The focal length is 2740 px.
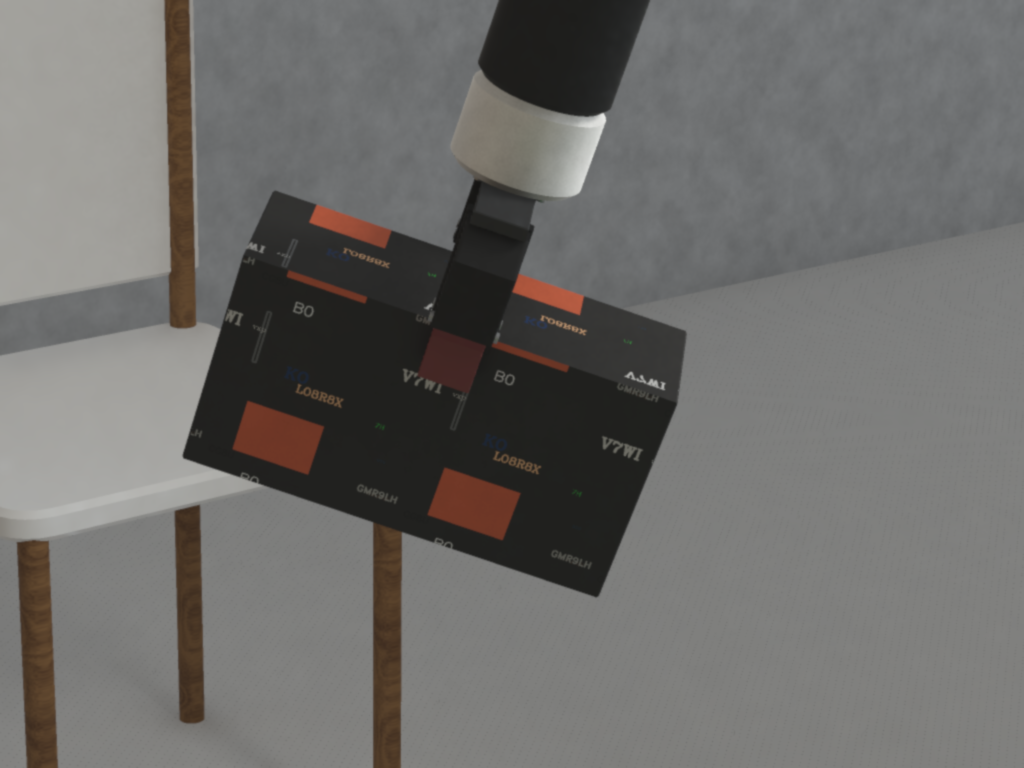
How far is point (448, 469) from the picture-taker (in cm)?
113.7

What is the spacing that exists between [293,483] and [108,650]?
212.3 cm

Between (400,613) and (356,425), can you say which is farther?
(400,613)

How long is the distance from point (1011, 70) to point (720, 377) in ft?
3.645

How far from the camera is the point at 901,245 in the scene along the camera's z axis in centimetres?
492.0

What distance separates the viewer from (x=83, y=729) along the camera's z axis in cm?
302.1

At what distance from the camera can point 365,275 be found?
1.118 metres

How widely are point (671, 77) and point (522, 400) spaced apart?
3.407 metres

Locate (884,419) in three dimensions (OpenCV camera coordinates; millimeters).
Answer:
(550, 52, 4042)

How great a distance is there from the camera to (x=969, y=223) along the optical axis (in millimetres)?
5015

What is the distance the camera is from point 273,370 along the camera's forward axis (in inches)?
44.27

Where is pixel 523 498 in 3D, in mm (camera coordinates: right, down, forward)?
(5, 48, 1140)

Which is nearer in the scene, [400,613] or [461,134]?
[461,134]

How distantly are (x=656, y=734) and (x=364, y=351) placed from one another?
1972 mm

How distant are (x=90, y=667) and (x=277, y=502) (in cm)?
56.2

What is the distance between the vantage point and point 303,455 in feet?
3.748

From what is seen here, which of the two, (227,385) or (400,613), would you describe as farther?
(400,613)

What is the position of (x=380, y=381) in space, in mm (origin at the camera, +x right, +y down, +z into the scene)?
(-54, -1, 1121)

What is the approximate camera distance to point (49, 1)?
2705mm

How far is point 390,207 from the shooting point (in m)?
4.198

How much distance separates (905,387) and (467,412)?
312.2 cm
